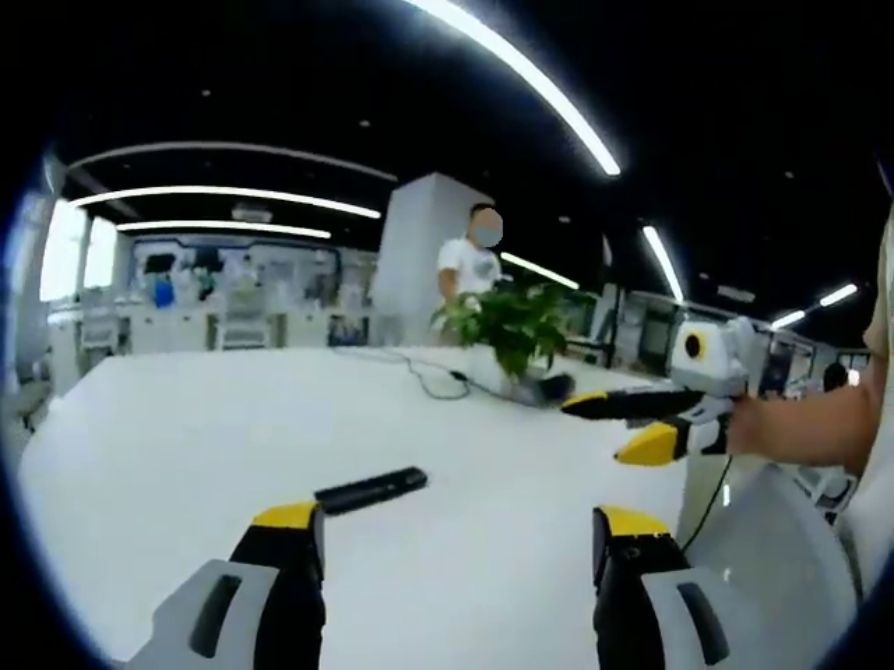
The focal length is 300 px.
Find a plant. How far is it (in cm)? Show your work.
Position in the image: (517, 321)
Endpoints: (496, 290), (503, 370)
Apparent size = sqrt((503 - 496)^2 + (370 - 290)^2) = 80 px
Actual size ≈ 21.5 cm
Depth = focal length * actual size / apparent size = 300 * 21.5 / 80 = 80.6 cm
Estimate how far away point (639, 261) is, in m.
3.74
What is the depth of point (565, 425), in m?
0.65
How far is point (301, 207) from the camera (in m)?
3.50
